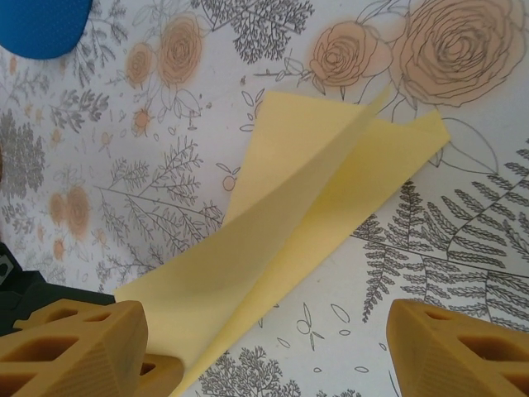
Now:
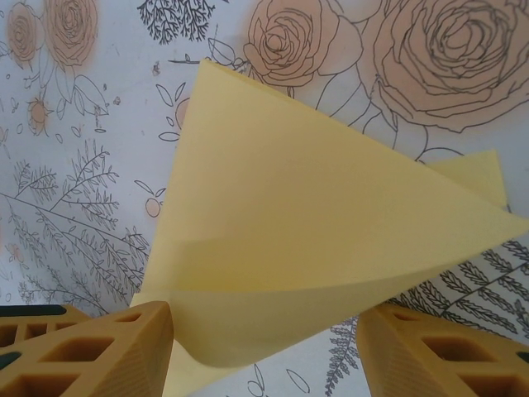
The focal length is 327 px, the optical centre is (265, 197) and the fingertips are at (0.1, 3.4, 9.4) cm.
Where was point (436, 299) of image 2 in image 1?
[448, 228]
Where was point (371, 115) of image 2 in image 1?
[398, 100]
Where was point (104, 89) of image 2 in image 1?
[200, 98]
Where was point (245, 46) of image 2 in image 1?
[311, 61]
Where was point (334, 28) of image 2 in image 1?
[373, 46]
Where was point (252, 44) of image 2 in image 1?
[316, 60]
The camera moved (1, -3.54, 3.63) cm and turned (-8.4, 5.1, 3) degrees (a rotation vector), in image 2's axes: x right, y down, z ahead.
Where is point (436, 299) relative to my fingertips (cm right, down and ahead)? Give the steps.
Match in image 1: (448, 228)
Lens distortion: small
Without the rotation = (448, 228) rotated by (8.4, -5.1, -3) degrees = (411, 171)
Shift in y = 171 − 299 = -128 px
Pixels from centre = 171 − 197 = -26 px
Depth = (focal length × move down − pixels from centre × move ahead) ÷ shift = (327 × (-3.54) − (-26) × 3.63) ÷ (-128) = (-1157.58 − (-94.38)) ÷ (-128) = -1063.2 ÷ (-128) = 8.3 cm
Right of the camera = (x − centre x) × depth ÷ focal length = (436 − 265) × 8.3 ÷ 327 = 4.3 cm
Down from the camera = (y − centre y) × depth ÷ focal length = (299 − 197) × 8.3 ÷ 327 = 2.6 cm
From the fingertips = (right, down, depth) − fingertips = (4.3, 2.6, 8.3) − (0.1, 3.4, 9.4) = (4.2, -0.8, -1.1) cm
Between the fingers? maybe
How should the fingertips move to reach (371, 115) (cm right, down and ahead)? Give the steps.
Match in image 1: (398, 100)
Lens distortion: small
Without the rotation = (398, 100) rotated by (8.4, -5.1, -3) degrees = (365, 43)
Shift in y = 43 − 115 = -72 px
Pixels from centre = 43 − 197 = -154 px
Depth = (focal length × move down − pixels from centre × move ahead) ÷ shift = (327 × (-3.54) − (-154) × 3.63) ÷ (-72) = (-1157.58 − (-559.02)) ÷ (-72) = -598.56 ÷ (-72) = 8.3 cm
Right of the camera = (x − centre x) × depth ÷ focal length = (371 − 265) × 8.3 ÷ 327 = 2.7 cm
Down from the camera = (y − centre y) × depth ÷ focal length = (115 − 197) × 8.3 ÷ 327 = -2.1 cm
From the fingertips = (right, down, depth) − fingertips = (2.7, -2.1, 8.3) − (0.1, 3.4, 9.4) = (2.6, -5.5, -1.1) cm
Between the fingers? no
